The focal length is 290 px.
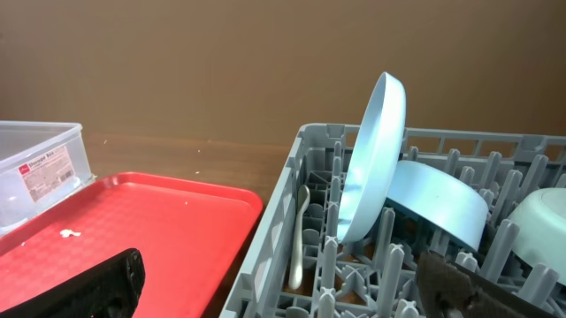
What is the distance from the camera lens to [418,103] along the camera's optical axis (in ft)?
1.821

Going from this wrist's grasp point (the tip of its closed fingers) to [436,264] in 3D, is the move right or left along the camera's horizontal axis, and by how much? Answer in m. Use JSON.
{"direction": "right", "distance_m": 0.046}

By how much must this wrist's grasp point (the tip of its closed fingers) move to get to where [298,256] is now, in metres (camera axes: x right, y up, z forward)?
(0.020, -0.073, 0.217)

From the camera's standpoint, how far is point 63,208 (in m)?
0.415

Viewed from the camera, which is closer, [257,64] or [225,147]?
[257,64]

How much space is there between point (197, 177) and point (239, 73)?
233 mm

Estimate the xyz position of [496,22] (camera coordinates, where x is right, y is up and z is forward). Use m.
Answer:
(0.362, 0.227, 0.475)

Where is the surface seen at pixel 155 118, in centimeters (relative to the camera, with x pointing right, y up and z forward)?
(-30.1, 9.4, 68.7)

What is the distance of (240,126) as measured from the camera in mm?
651

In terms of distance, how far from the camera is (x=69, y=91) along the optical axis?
70.3cm

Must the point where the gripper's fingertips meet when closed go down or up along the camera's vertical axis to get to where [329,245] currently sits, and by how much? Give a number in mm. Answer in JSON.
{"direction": "down", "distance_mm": 37}

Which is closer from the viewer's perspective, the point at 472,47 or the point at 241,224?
the point at 241,224

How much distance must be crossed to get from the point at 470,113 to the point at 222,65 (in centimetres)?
50.1

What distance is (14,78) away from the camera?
71.9 cm

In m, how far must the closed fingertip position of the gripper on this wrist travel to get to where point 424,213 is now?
0.208

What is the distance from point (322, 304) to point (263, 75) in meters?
0.485

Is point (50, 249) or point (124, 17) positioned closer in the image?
point (50, 249)

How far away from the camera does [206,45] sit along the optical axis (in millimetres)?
589

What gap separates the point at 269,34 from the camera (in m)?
0.555

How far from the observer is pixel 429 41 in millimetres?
506

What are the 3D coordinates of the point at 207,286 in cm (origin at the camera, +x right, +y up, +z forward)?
(-7.8, -13.8, 30.6)

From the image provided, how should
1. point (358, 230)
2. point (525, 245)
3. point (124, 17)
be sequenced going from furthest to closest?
point (124, 17)
point (525, 245)
point (358, 230)

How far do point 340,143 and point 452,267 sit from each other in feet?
1.262

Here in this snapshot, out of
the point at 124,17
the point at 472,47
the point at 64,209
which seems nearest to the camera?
the point at 64,209

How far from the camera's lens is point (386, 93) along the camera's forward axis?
0.232m

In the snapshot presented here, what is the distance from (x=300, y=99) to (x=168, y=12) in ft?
1.046

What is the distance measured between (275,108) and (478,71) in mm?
384
